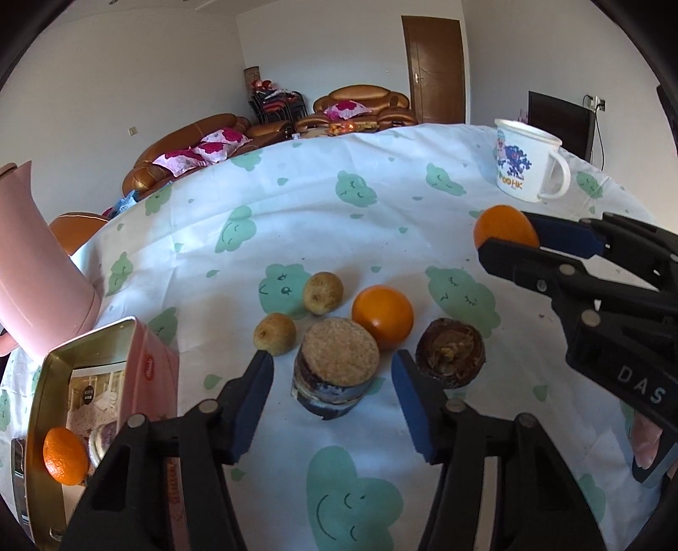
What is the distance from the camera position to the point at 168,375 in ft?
0.455

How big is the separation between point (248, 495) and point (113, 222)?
1.220 ft

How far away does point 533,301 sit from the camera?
0.149 m

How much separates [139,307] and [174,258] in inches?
2.96

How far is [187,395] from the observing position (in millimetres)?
139

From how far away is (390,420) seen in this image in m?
0.117

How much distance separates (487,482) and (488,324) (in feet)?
0.323

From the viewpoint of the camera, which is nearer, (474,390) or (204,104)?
(474,390)

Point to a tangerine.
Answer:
[64,455]

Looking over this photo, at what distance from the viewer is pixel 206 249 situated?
25.8cm

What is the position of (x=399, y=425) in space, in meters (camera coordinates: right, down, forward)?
(0.034, 0.068, 0.114)

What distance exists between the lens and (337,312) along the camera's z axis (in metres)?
0.171

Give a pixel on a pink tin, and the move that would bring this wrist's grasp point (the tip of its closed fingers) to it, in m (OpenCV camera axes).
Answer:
[146, 360], offset (-0.111, 0.007, -0.008)

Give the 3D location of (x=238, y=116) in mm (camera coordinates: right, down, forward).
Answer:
(-1412, -2620, 3088)

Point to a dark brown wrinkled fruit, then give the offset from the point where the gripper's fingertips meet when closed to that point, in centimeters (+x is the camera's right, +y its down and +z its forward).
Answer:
[450, 358], offset (5.7, -0.2, -1.8)

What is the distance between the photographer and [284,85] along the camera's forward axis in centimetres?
314.9

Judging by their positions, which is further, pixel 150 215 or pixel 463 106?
pixel 463 106

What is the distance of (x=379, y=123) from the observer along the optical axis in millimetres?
2569

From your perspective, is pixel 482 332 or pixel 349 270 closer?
pixel 482 332

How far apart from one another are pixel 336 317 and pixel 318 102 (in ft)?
13.168
